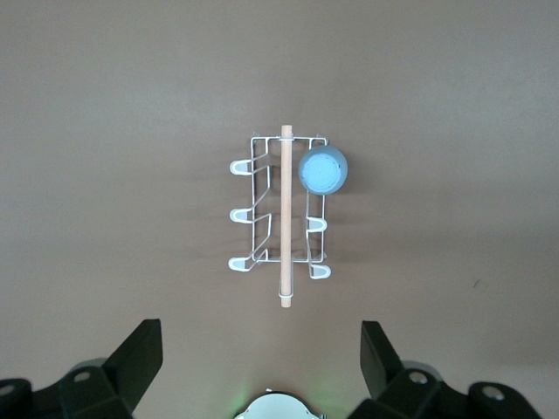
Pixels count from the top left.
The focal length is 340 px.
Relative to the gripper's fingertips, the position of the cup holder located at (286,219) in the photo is higher.
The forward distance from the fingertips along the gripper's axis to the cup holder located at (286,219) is 0.298 m.
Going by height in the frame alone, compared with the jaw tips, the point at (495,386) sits lower.
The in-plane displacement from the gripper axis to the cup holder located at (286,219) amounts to 0.015 m right and 0.028 m up.
